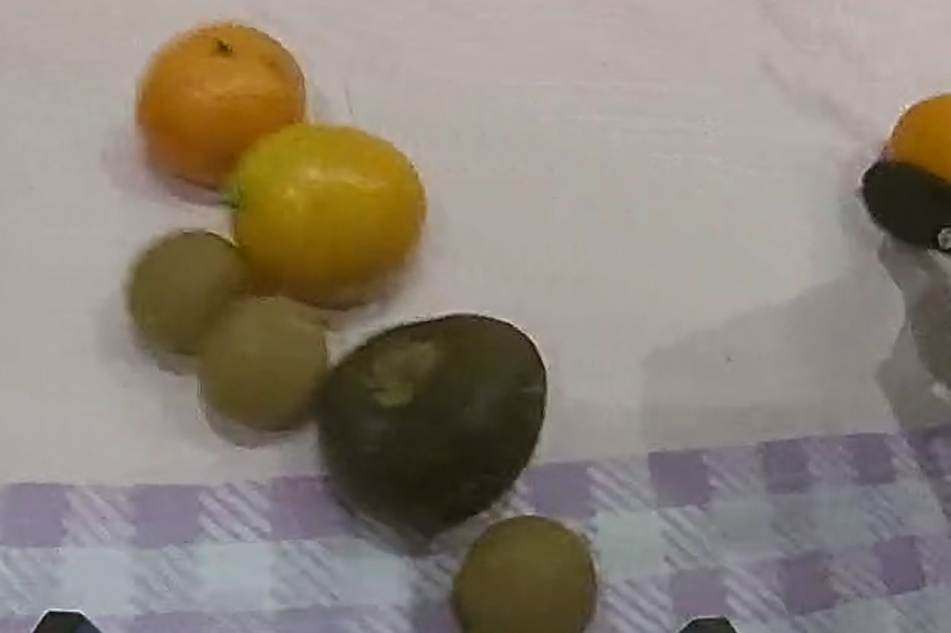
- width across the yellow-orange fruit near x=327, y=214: 0.04 meters
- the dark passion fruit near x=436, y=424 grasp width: 0.04 meters
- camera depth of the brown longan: 0.15 meters
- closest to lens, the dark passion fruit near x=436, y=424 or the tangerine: the dark passion fruit
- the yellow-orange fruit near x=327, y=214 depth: 0.17 meters
